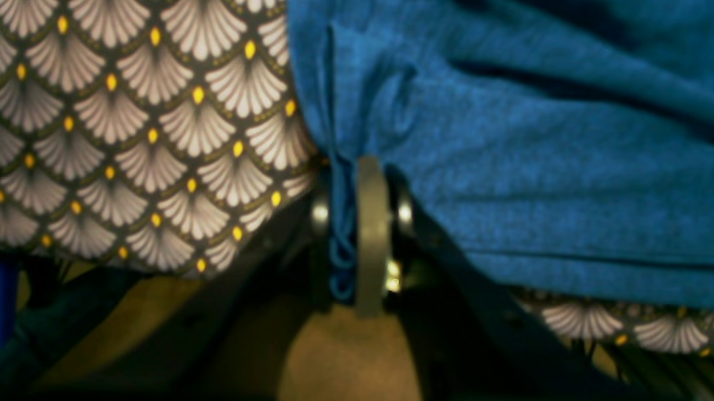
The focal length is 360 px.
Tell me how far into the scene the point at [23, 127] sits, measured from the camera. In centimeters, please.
15.9 centimeters.
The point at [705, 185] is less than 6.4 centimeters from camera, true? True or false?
false
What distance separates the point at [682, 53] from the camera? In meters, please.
It's roughly 0.126 meters from the lens.
